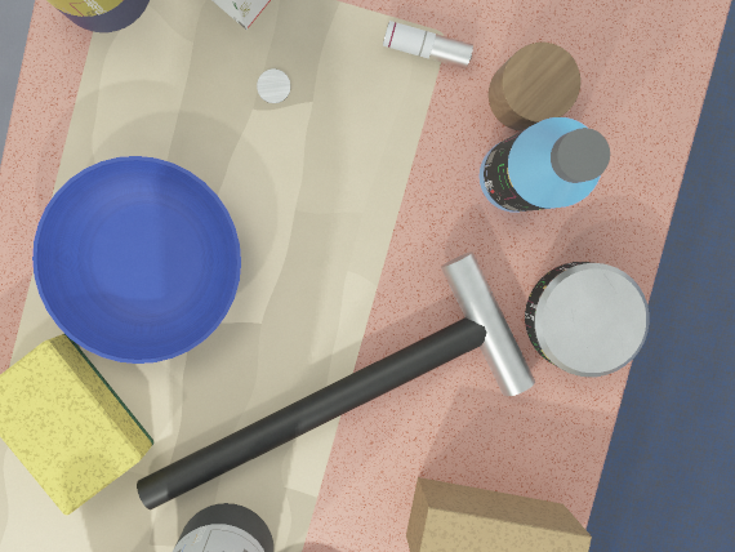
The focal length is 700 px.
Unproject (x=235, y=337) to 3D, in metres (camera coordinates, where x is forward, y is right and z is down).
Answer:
(0.540, -0.103, 0.048)

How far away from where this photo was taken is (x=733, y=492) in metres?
1.508

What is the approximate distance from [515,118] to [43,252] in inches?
13.99

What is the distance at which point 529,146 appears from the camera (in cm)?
43.5

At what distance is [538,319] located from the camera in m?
0.520

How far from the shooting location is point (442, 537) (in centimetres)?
49.6

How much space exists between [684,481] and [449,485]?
1.157m

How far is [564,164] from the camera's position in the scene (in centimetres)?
40.2

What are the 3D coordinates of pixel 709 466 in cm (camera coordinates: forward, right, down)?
(150.2, 72.0, 40.1)

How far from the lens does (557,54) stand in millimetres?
498

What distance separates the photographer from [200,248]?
1.739ft

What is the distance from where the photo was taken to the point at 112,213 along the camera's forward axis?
52.4 centimetres

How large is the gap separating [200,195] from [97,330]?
12.8 centimetres

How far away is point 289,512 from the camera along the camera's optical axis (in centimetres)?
55.1

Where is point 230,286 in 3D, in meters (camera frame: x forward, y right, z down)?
(0.510, -0.101, 0.008)

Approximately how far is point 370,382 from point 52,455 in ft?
0.781
